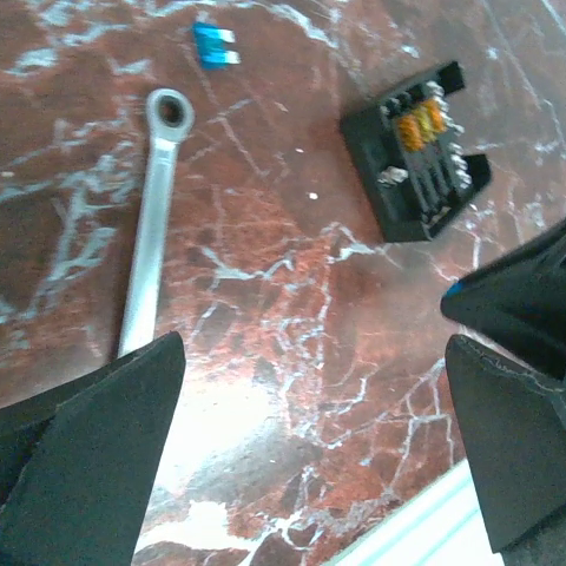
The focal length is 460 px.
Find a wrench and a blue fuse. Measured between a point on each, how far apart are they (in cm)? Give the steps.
Wrench: at (169, 109), depth ≈ 19.0 cm
Blue fuse: at (211, 40), depth ≈ 20.3 cm
Difference across the image ≈ 3.8 cm
Depth difference = 20.3 - 19.0 = 1.3 cm
Distance = sqrt(difference across the image^2 + depth difference^2) = sqrt(3.8^2 + 1.3^2) = 4.0 cm
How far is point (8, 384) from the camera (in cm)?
15.9
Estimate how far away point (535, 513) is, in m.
0.088
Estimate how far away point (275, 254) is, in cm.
23.2
